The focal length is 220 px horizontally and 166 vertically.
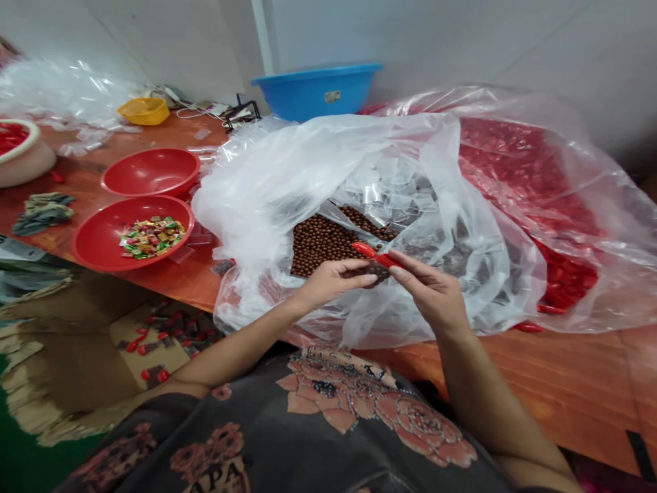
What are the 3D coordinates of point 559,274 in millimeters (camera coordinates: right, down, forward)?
(458, 76, 481)

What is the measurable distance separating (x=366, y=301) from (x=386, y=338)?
0.280 feet

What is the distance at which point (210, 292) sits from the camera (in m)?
0.441

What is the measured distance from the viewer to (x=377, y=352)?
39.8cm

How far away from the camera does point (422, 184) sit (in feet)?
1.670

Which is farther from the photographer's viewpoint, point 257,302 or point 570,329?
point 570,329

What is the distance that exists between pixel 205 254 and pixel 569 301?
774 mm

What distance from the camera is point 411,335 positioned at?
347 mm

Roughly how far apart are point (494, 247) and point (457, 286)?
164 millimetres

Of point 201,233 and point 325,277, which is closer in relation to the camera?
point 325,277

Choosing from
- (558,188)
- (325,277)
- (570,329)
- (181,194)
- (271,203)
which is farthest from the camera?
(558,188)

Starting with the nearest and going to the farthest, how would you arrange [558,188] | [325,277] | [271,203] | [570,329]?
[325,277], [271,203], [570,329], [558,188]

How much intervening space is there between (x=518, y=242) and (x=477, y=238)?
2.91 inches

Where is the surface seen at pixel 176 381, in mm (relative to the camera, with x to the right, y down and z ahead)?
(-190, 223, 251)

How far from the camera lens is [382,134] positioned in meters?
0.387

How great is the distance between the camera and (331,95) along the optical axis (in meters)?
0.488

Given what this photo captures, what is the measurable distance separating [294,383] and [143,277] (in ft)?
1.589

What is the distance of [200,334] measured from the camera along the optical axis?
0.724 m

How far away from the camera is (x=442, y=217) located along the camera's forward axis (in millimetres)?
426

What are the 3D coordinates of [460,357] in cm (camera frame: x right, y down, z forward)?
(15.6, 17.5, 27.5)

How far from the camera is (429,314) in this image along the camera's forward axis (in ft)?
0.882

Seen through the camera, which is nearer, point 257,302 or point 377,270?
point 377,270

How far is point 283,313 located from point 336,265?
0.356 ft
